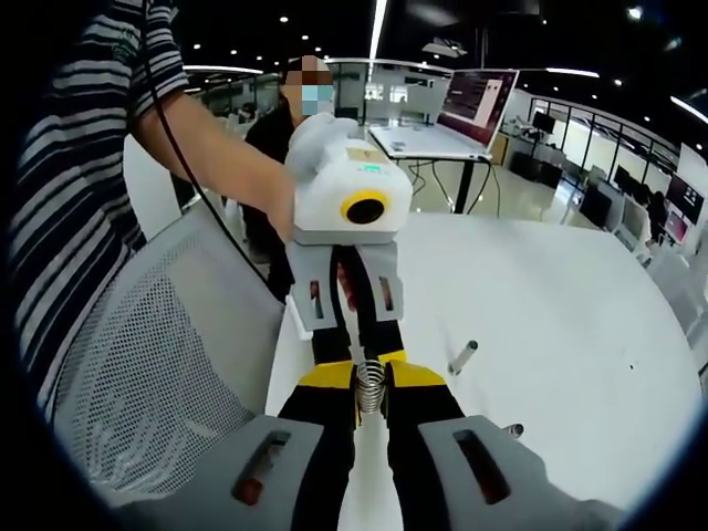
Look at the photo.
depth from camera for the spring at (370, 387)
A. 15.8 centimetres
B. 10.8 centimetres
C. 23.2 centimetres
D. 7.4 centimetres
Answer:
B
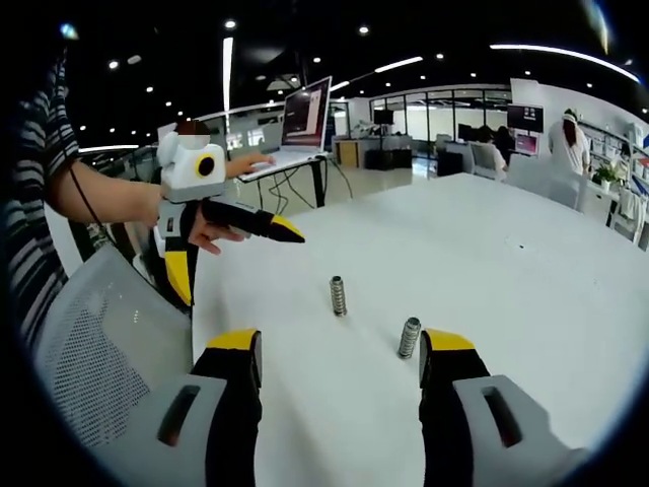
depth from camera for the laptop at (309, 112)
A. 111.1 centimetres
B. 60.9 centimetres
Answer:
B
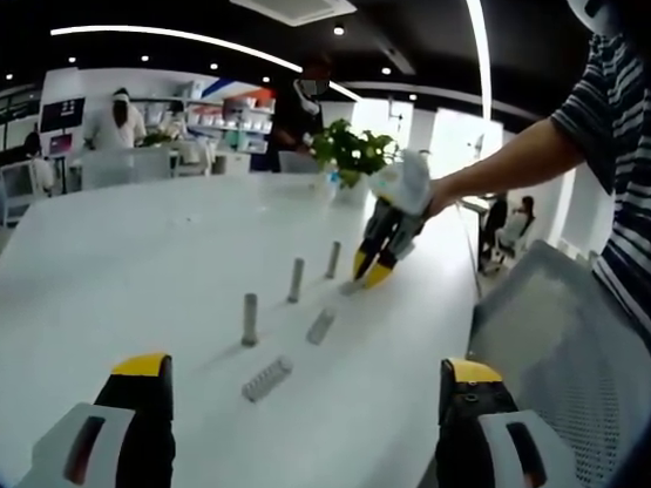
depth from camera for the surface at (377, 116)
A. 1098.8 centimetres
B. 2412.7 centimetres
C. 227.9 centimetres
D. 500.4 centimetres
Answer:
D
